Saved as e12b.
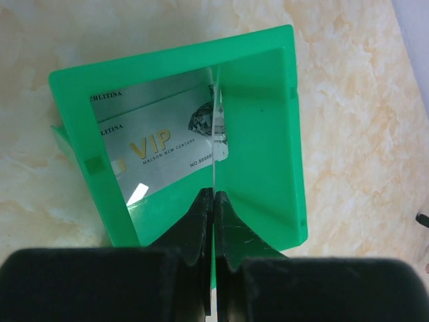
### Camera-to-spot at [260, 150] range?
7.6 inches

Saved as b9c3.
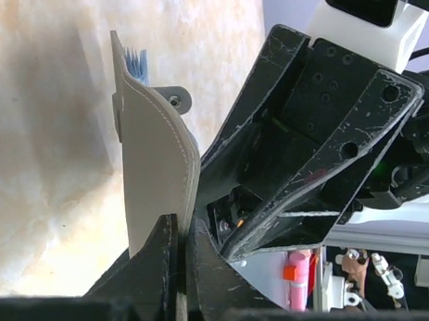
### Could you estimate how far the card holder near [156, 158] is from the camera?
6.4 inches

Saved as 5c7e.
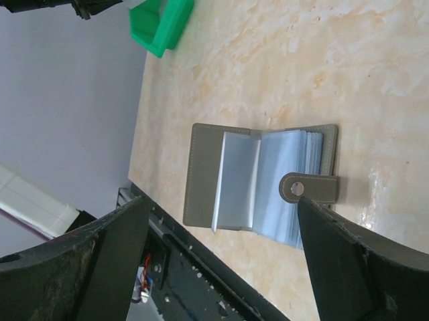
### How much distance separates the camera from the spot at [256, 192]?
11.1 inches

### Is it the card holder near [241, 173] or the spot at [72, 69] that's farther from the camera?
the spot at [72, 69]

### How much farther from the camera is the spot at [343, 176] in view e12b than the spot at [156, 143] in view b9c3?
8.2 inches

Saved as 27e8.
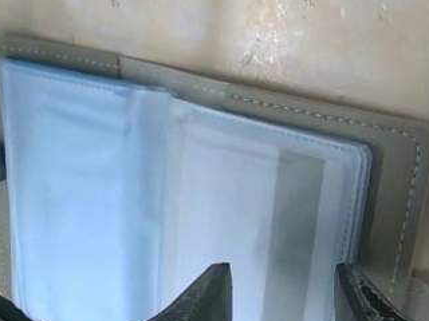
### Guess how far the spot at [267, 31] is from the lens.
6.1 inches

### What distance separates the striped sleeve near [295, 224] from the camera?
6.1 inches

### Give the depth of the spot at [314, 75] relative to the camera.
5.9 inches

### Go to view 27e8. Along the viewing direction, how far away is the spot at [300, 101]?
6.1 inches

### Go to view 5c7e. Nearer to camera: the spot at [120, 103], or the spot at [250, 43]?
the spot at [250, 43]

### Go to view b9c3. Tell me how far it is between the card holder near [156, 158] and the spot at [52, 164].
3.8 inches

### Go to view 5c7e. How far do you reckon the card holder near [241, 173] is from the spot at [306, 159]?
2.9 inches

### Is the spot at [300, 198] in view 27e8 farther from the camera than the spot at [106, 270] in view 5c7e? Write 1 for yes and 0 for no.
1

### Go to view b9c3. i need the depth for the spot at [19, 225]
8.0 inches

